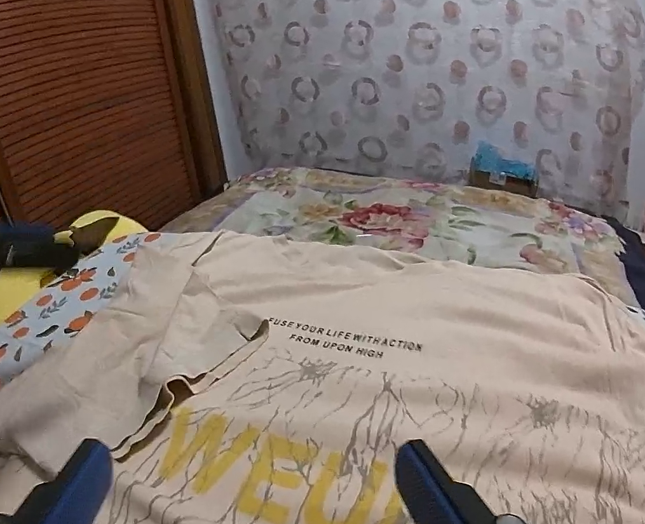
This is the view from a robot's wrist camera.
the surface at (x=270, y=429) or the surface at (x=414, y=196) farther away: surface at (x=414, y=196)
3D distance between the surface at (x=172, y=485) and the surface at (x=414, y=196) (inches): 49
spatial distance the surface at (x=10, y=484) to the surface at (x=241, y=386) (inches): 7
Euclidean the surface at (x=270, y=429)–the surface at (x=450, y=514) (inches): 5
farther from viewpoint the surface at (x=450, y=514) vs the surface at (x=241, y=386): surface at (x=241, y=386)
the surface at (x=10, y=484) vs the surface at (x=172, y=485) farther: surface at (x=10, y=484)
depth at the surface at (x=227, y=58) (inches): 78
